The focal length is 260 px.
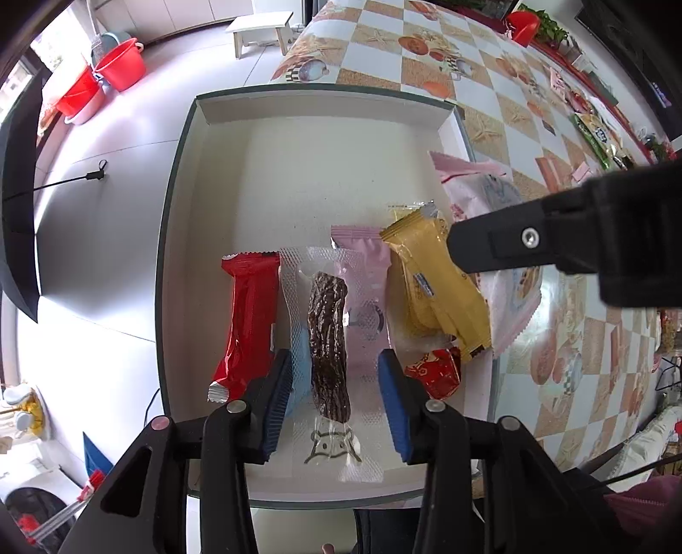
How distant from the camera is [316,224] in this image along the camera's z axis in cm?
17.5

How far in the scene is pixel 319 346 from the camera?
13.3 centimetres

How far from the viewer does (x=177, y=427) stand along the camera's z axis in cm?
6.8

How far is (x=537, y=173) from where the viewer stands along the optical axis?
0.687ft

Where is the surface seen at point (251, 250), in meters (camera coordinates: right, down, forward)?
(-0.057, -0.027, 0.169)

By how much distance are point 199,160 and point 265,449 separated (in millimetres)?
206

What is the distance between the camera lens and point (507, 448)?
53 mm

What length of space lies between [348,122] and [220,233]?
0.137 m

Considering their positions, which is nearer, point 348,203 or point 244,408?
point 244,408

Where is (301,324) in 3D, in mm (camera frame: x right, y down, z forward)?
(-17, 18, 134)

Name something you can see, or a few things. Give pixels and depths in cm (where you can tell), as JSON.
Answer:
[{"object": "yellow packet", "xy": [435, 290], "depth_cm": 15.1}, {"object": "red bar wrapper", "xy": [249, 324], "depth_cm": 13.9}, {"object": "shallow white box", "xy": [239, 179], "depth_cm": 17.4}, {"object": "checked tablecloth", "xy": [503, 141], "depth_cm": 20.9}, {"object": "small red wrapped sweet", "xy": [433, 371], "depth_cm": 14.7}, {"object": "pale pink packet", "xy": [362, 273]}]

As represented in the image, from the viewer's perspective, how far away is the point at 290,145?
0.181 m

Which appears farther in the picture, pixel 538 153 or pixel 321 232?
pixel 538 153

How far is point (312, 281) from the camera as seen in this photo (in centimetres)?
13.5

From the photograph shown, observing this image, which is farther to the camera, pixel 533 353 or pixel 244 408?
pixel 533 353

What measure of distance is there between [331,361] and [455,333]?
7.7 cm

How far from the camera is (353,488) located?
0.148 metres

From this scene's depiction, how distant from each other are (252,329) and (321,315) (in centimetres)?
4.0
